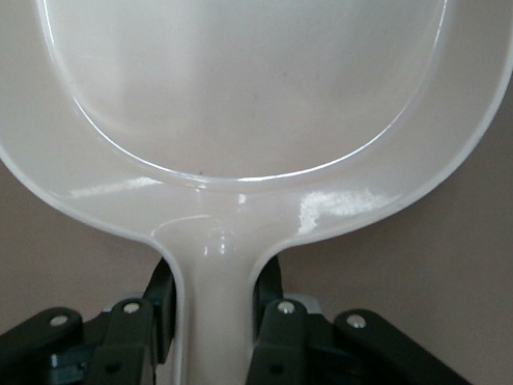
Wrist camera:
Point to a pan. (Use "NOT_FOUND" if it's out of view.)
(240, 62)
